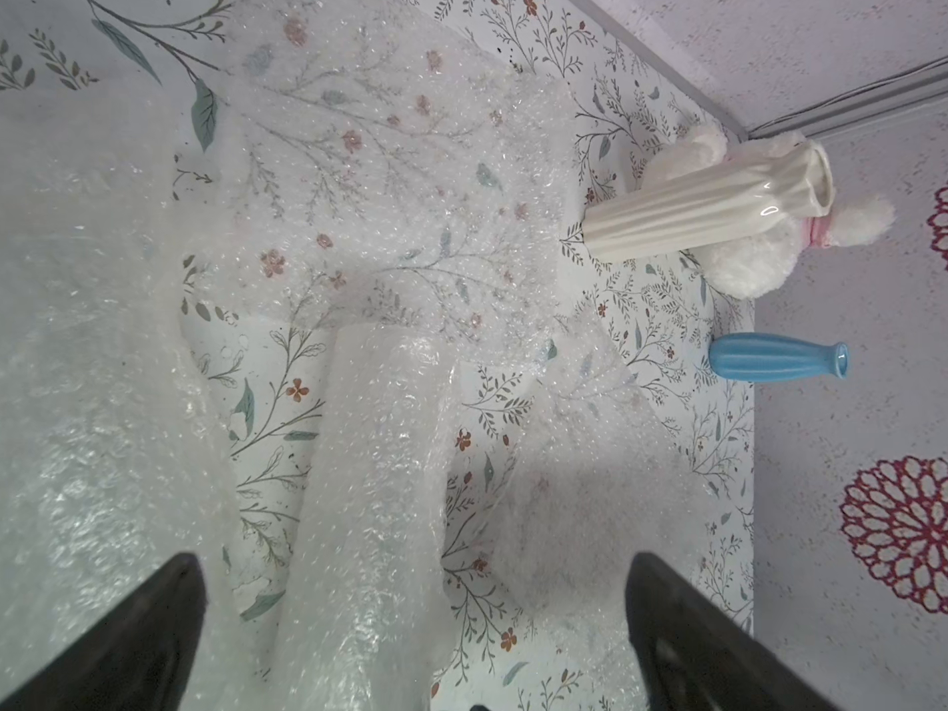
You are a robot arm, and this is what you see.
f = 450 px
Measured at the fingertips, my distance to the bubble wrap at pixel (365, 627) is 17 cm.
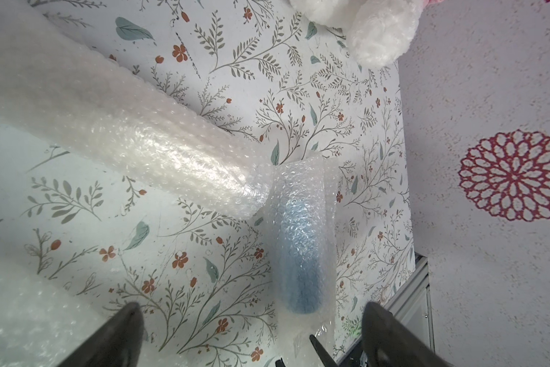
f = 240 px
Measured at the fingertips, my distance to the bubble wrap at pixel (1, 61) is 18 cm.
